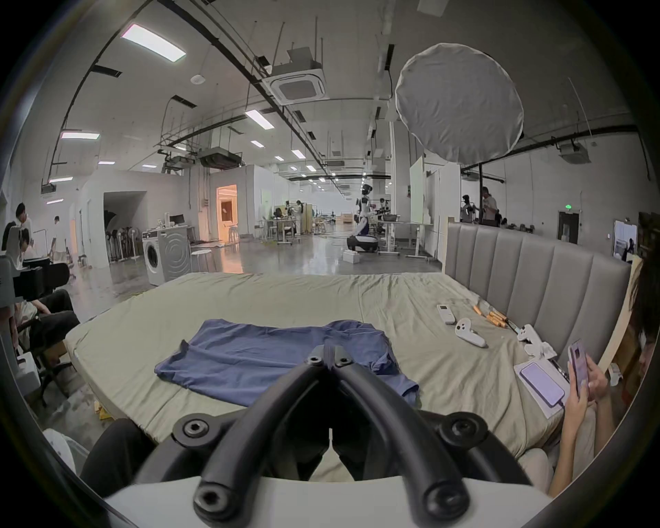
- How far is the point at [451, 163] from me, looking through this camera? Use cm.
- Looking through the camera, the point at [451, 163] is about 239 cm away.
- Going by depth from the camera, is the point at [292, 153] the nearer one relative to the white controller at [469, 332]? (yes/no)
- No
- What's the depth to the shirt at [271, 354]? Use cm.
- From the lens, the shirt at [271, 354] is about 51 cm away.
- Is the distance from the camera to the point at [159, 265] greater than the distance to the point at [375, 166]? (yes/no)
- No
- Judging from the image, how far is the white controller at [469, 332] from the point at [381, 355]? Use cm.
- The Euclidean distance from the white controller at [469, 332] to the point at [381, 355] measures 32 cm.
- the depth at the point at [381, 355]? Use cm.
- The distance from the camera to the point at [381, 355] comes out to 47 cm.
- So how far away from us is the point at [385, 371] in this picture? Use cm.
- Looking through the camera, the point at [385, 371] is about 41 cm away.
